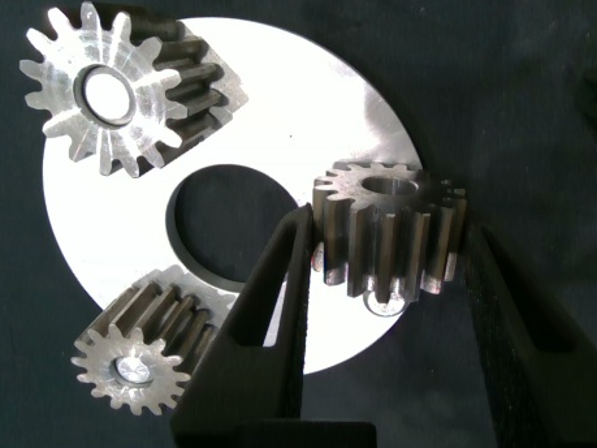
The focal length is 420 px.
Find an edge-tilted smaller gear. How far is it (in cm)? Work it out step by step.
Location: (389, 212)
Edges: (321, 238), (458, 238)
Span in pixels = 458 - 321 = 137 px
Real span: about 3.7 cm
Depth = focal length * real span / span in pixels = 420 * 3.7 / 137 = 11.3 cm
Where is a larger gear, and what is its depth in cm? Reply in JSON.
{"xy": [125, 95], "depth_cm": 10.1}
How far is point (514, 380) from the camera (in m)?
0.079
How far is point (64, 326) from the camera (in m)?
0.182
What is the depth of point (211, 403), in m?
0.066
